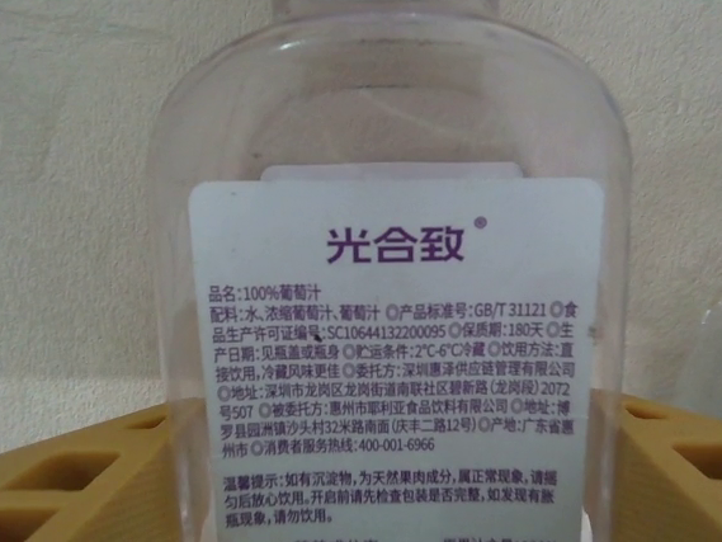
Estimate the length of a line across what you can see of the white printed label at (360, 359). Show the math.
Real span ≈ 4.9 cm
Endpoints: (203, 359), (590, 359)
Apparent span = 590 - 203 = 387 px
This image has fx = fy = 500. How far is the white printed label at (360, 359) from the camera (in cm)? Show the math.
Distance = focal length · real span / apparent span = 500 · 4.9 / 387 = 6.3 cm
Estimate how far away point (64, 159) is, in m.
0.099
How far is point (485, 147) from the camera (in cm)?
6.3
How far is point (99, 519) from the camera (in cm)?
6.0
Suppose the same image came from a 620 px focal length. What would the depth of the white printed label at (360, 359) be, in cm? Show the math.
Distance = focal length · real span / apparent span = 620 · 4.9 / 387 = 7.9 cm
